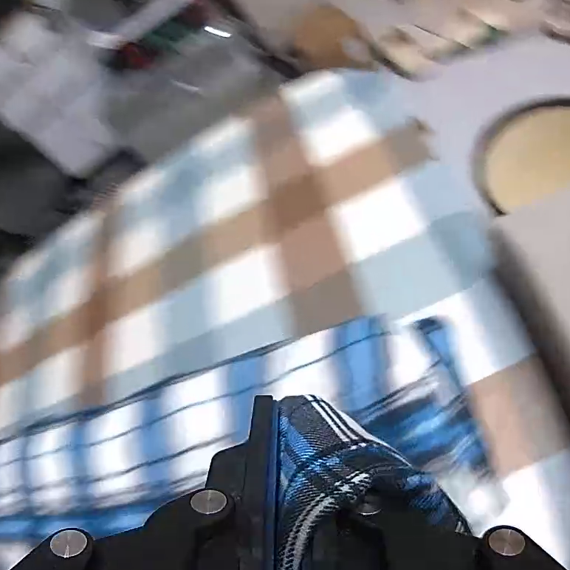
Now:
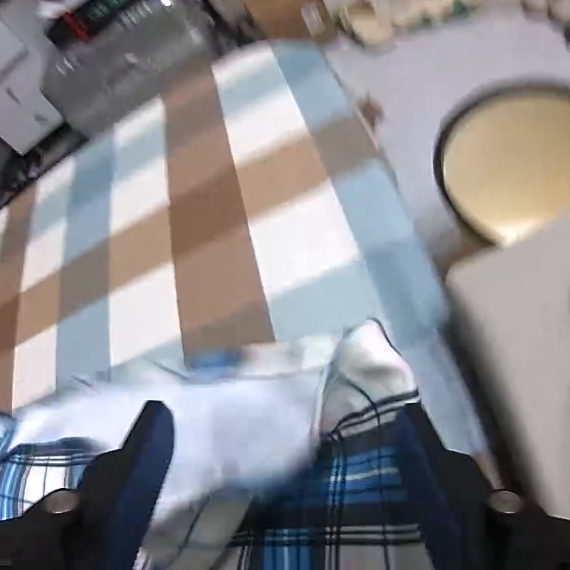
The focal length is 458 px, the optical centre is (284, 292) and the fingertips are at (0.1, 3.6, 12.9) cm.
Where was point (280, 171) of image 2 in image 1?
[352, 170]
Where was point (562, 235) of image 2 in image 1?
out of view
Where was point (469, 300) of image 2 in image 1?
[515, 239]
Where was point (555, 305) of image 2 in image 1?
out of view
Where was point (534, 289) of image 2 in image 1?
[555, 225]
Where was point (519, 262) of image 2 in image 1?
[543, 211]
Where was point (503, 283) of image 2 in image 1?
[532, 224]
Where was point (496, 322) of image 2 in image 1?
[529, 247]
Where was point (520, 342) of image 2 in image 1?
[547, 260]
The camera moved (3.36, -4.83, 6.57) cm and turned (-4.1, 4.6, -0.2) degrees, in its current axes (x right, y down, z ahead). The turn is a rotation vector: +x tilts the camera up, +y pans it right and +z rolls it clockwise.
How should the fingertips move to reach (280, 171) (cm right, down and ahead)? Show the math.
Match in image 1: (352, 170)
Lens distortion: too large to triangulate
Estimated depth ≈ 30.8 cm
Right of the camera ≈ -0.3 cm
Down from the camera ≈ -8.3 cm
Offset = (right, down, depth) - fingertips = (-0.3, -8.3, 30.8) - (0.1, 3.6, 12.9) = (-0.4, -11.9, 17.9) cm
Would the fingertips close on that exact spot? no
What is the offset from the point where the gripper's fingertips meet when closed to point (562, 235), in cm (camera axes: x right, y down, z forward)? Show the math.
Match in image 1: out of view, so can't triangulate
Estimated depth ≈ 15.7 cm
Right of the camera ≈ 11.1 cm
Down from the camera ≈ -2.3 cm
Offset = (right, down, depth) - fingertips = (11.1, -2.3, 15.7) - (0.1, 3.6, 12.9) = (11.0, -5.9, 2.8) cm
Would the fingertips close on that exact spot? no
